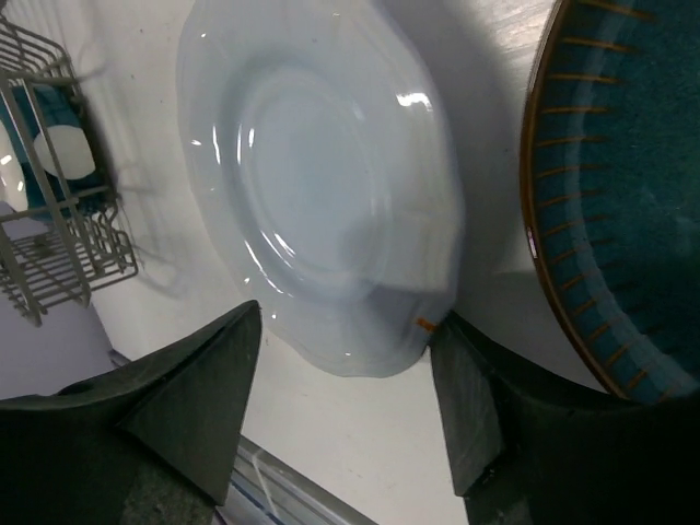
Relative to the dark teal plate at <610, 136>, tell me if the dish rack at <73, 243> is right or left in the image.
Left.
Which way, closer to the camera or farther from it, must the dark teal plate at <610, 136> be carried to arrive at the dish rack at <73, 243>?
Farther.
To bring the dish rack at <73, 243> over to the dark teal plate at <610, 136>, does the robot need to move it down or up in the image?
Up.
